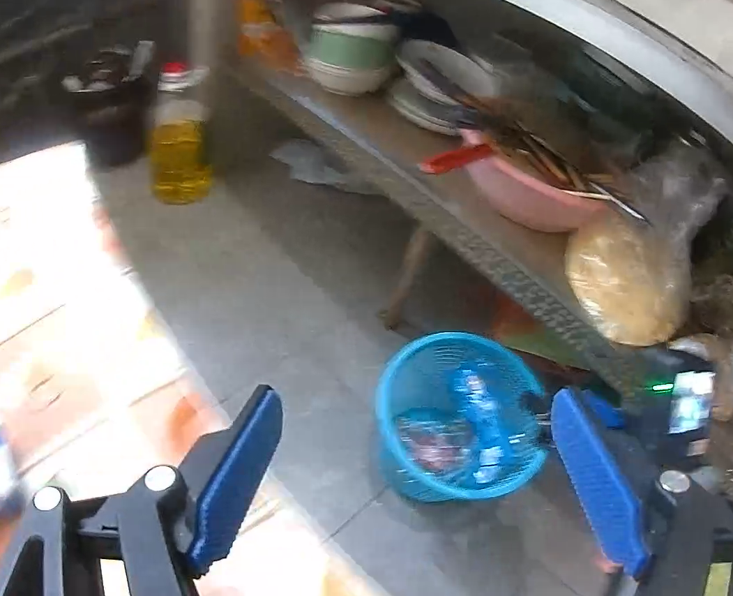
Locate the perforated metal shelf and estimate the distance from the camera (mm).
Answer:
[482, 248], 564 mm

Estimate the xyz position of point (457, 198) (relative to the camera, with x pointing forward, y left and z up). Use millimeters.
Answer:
(593, -128, 142)

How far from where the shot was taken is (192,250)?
35.21 inches

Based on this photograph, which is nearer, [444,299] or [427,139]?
[427,139]

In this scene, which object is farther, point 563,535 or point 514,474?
point 563,535

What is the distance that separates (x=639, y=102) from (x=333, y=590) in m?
0.766

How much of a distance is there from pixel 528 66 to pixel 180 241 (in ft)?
2.635

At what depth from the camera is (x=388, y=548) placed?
0.610 meters

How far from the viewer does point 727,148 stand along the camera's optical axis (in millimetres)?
514

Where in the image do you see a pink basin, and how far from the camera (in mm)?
(522, 204), 528 mm

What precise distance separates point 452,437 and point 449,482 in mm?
82

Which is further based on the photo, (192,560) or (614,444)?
(614,444)

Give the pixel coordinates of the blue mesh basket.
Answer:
[404, 393]

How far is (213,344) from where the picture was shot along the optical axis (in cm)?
77.3

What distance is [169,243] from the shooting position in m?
0.893

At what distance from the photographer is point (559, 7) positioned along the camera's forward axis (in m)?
0.288

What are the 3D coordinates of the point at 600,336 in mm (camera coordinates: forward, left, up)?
(491, -298, -52)

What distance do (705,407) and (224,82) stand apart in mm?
1020

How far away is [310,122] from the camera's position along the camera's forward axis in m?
0.687

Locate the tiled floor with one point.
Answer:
(300,289)

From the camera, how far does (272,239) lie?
0.960m

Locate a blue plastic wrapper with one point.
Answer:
(478,410)
